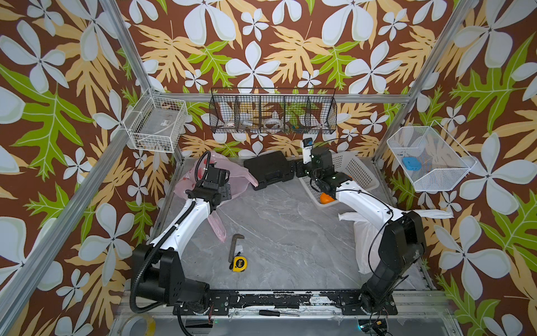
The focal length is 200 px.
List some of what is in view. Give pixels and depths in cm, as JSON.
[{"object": "white mesh basket", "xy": [431, 161], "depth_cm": 83.4}, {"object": "black base mounting rail", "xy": [350, 301], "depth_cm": 75.8}, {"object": "large metal hex key", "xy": [235, 237], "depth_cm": 91.4}, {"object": "blue object in basket", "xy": [411, 163], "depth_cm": 84.2}, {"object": "yellow tape measure", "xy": [240, 264], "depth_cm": 82.3}]
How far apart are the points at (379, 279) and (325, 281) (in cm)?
26.9
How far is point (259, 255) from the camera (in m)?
0.874
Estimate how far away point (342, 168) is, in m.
1.157
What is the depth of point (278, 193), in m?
1.080
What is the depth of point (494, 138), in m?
0.598
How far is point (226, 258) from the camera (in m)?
0.866
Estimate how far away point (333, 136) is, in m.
1.148
